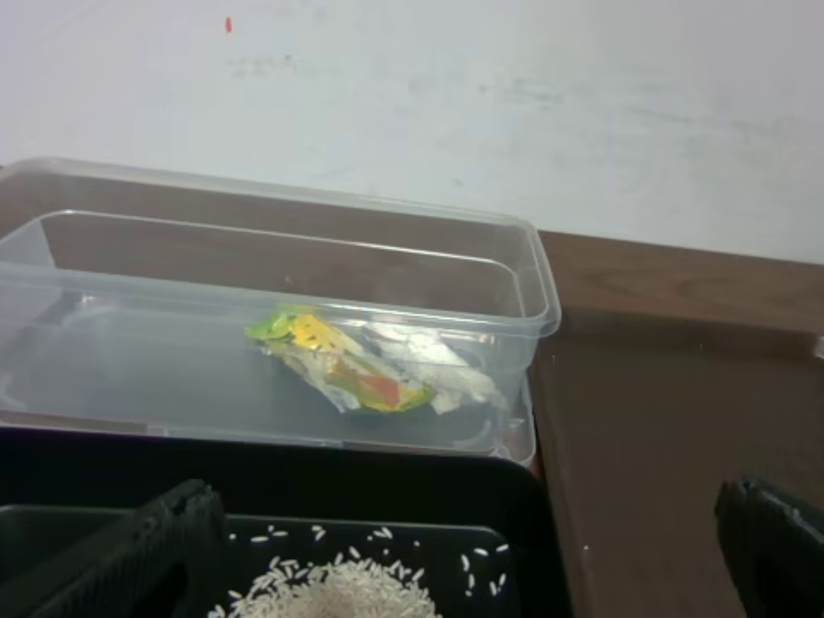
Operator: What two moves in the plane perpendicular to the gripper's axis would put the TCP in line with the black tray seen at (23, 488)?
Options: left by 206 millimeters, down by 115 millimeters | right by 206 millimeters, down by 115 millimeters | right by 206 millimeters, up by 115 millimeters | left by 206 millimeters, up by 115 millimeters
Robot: left by 206 millimeters, down by 115 millimeters
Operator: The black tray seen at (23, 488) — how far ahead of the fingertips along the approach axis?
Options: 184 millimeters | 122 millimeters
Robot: 122 millimeters
